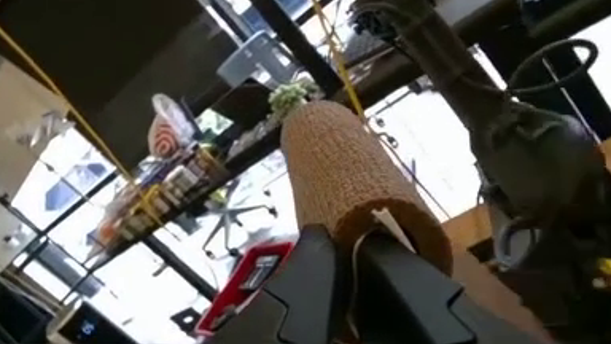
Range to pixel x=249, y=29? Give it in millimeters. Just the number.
3341
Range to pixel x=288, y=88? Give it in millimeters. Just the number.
2020
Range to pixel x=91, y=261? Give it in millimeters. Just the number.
2755
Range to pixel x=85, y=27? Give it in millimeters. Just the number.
3463
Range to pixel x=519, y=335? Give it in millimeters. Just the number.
62
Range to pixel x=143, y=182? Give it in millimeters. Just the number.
2682
